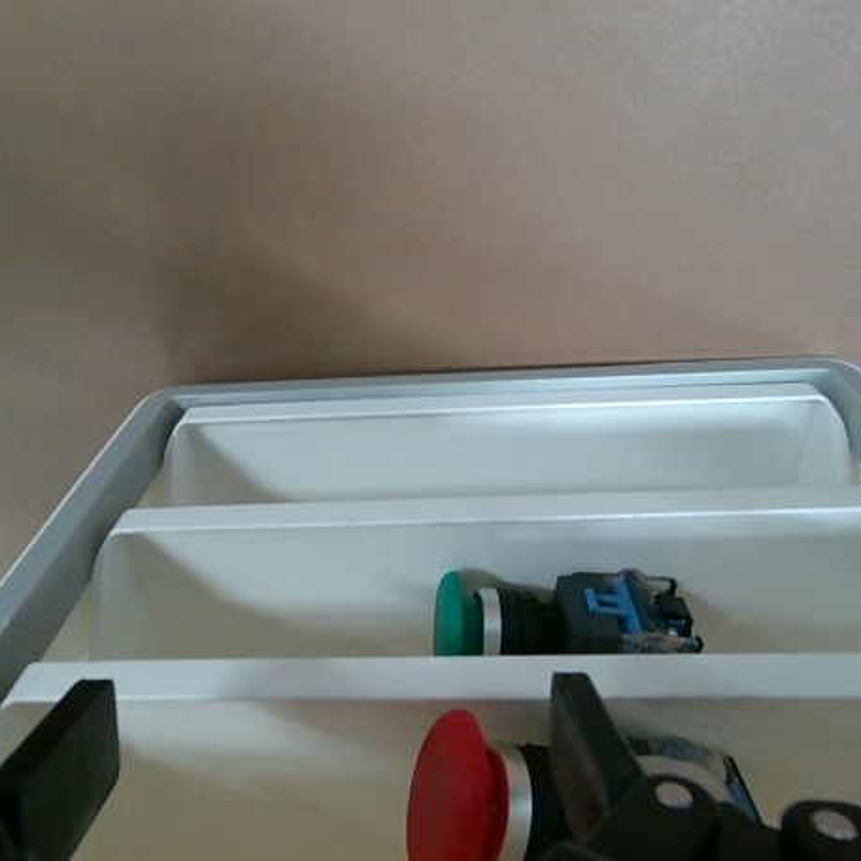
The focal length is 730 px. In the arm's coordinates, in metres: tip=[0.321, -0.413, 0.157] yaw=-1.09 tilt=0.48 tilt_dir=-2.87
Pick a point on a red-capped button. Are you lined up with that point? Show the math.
Red-capped button: pixel (454, 786)
Where the gripper would land: (335, 692)
Offset right in the picture: about 0.027 m
Offset up in the picture: about -0.009 m
Picture right, in the arm's axes = (cos(yaw), sin(yaw)) = (cos(-1.09), sin(-1.09)) = (0.462, -0.887)
Picture up, in the arm's axes = (-sin(yaw), cos(yaw)) = (0.887, 0.462)
Move = offset right * picture right + offset up * picture up = 0.027 * (0.462, -0.887) + (-0.009) * (0.887, 0.462) = (0.004, -0.028) m
Target = tip + move = (0.321, -0.413) + (0.004, -0.028) = (0.325, -0.441) m
Length of the move = sqrt(0.004^2 + (-0.028)^2) = 0.028 m
Lined up (within 0.02 m)? 0.028 >= 0.02, so no
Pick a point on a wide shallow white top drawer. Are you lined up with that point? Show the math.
Wide shallow white top drawer: pixel (395, 701)
Where the gripper would land: (335, 692)
Offset right in the picture: about 0.013 m
Offset up in the picture: about 0.000 m
Picture right, in the arm's axes = (cos(yaw), sin(yaw)) = (cos(-1.09), sin(-1.09)) = (0.462, -0.887)
Picture up, in the arm's axes = (-sin(yaw), cos(yaw)) = (0.887, 0.462)
Move = offset right * picture right + offset up * picture up = 0.013 * (0.462, -0.887) + 0.000 * (0.887, 0.462) = (0.006, -0.012) m
Target = tip + move = (0.321, -0.413) + (0.006, -0.012) = (0.327, -0.425) m
Length of the move = sqrt(0.006^2 + (-0.012)^2) = 0.013 m
Lined up (within 0.02 m)? 0.013 < 0.02, so yes
